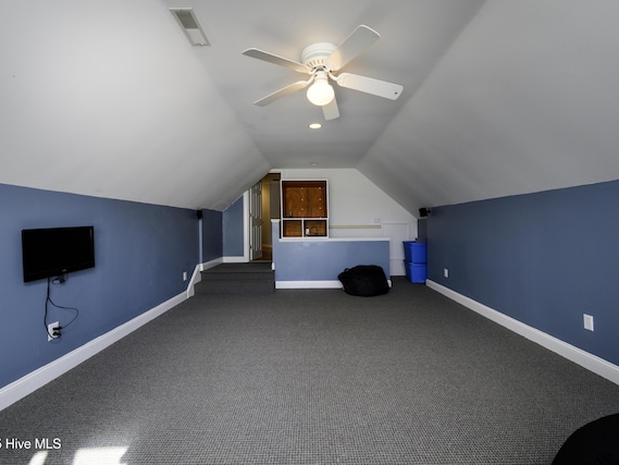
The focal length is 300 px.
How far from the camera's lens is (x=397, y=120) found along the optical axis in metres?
3.45

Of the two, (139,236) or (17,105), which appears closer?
(17,105)

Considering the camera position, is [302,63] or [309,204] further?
[309,204]

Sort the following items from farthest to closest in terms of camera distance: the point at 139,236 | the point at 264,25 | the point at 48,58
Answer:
the point at 139,236 → the point at 264,25 → the point at 48,58

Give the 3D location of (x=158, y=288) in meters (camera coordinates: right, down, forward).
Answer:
(-2.00, 0.73, 4.03)

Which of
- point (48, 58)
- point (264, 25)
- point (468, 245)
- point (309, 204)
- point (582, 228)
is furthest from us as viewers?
point (309, 204)

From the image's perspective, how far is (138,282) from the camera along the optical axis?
141 inches

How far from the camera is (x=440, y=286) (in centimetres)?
512

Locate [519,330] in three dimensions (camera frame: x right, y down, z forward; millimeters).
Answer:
(2198, 1023, 3178)

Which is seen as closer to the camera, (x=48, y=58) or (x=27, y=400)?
(x=48, y=58)

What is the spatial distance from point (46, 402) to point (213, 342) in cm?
132

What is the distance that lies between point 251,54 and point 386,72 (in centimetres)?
121

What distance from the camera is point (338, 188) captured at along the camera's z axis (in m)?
6.63

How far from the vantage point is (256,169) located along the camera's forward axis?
18.3 ft

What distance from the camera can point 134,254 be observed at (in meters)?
3.49

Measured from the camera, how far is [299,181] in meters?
6.40

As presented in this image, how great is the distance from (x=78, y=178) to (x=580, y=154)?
3.83m

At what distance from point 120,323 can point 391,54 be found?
3.59 metres

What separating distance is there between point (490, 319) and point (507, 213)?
128 cm

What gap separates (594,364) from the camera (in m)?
2.35

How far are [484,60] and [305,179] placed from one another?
4.59 metres

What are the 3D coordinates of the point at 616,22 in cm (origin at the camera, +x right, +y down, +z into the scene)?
(140, -96, 138)

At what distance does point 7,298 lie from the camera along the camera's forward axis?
204cm
